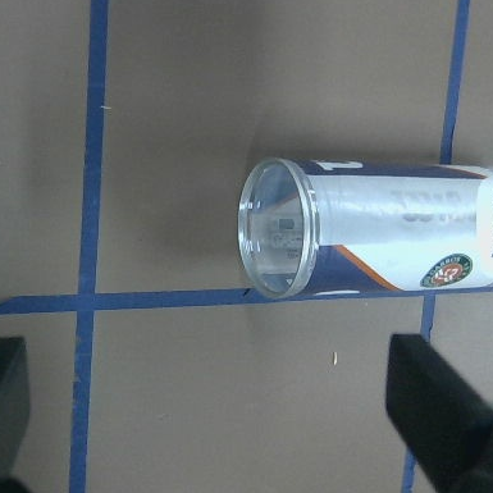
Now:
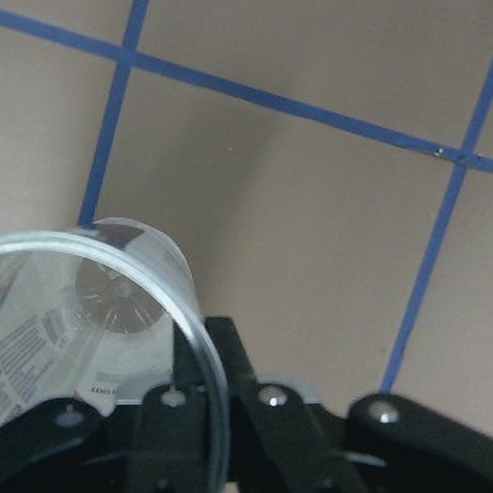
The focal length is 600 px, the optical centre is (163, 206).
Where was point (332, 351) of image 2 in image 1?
hidden
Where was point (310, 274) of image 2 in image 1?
[352, 85]
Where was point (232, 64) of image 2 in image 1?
out of view
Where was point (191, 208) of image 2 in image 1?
[215, 32]
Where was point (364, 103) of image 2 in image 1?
out of view
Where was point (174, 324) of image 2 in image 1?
moved
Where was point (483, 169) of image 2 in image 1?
out of view
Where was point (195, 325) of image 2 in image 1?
moved
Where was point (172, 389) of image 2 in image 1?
moved
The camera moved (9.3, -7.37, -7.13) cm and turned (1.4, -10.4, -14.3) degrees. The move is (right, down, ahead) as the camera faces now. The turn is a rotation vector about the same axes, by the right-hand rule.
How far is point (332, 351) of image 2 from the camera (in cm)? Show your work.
Match in image 1: hidden, so can't triangulate
Estimated depth ≈ 42.3 cm
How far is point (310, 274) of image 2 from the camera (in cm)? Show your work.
Match in image 1: (352, 85)
Lens distortion: small
Without the rotation = (352, 85) rotated by (-1.4, 10.4, 14.3) degrees = (503, 159)
Shift in x = 503 − 310 = 193 px
Pixels from centre = 503 − 163 = 340 px
Depth = (focal length × move right − pixels from centre × move ahead) ÷ shift = (600 × 9.3 − 340 × (-7.13)) ÷ 193 = (5580 − (-2424.2)) ÷ 193 = 8004.2 ÷ 193 = 41.5 cm
